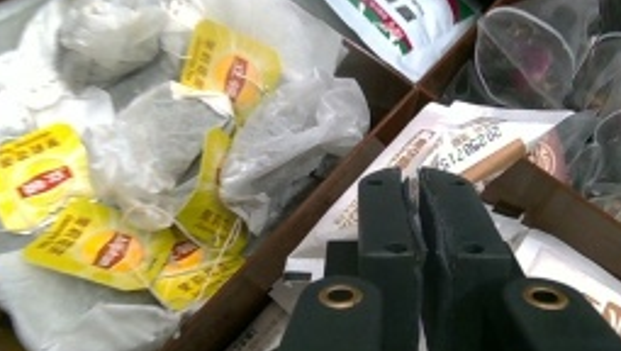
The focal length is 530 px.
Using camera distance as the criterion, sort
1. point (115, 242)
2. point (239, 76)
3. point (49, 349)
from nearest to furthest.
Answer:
point (49, 349), point (115, 242), point (239, 76)

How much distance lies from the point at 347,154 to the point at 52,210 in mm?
87

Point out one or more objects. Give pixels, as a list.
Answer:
- white paper sachets (585,281)

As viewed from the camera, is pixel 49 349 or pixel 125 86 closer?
pixel 49 349

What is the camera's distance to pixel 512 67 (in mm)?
170

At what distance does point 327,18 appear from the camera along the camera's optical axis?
175 millimetres

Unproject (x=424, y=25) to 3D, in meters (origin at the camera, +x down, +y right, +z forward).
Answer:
(-0.053, 0.041, 0.184)

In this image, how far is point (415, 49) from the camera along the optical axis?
174 mm

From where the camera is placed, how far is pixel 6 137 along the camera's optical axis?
6.65 inches

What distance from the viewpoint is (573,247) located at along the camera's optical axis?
0.529 ft

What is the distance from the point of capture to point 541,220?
16.3 centimetres

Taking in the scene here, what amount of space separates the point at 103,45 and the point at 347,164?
8.0cm

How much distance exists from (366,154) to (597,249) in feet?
0.253

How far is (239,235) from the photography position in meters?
0.156

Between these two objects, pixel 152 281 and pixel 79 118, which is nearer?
pixel 152 281

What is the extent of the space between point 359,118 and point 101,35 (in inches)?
3.09

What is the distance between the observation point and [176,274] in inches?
5.85

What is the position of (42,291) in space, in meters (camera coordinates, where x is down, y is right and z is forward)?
(0.028, -0.065, 0.134)
